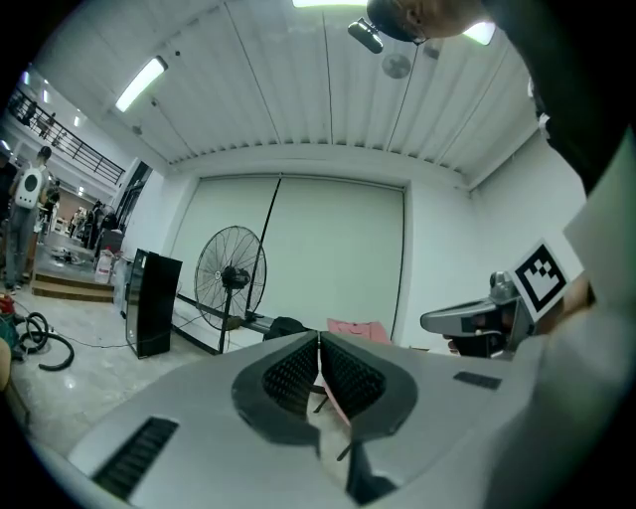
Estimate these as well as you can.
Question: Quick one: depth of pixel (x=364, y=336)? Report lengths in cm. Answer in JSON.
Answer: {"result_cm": 130.2}

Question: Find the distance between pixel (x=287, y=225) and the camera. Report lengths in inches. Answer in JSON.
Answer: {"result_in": 75.9}

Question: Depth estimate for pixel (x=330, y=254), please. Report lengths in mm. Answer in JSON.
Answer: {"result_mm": 1786}

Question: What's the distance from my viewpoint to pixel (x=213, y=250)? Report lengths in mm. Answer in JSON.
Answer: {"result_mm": 1028}

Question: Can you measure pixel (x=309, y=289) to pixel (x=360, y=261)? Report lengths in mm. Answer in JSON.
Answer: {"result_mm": 680}

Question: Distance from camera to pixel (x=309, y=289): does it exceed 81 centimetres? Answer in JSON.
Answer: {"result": true}

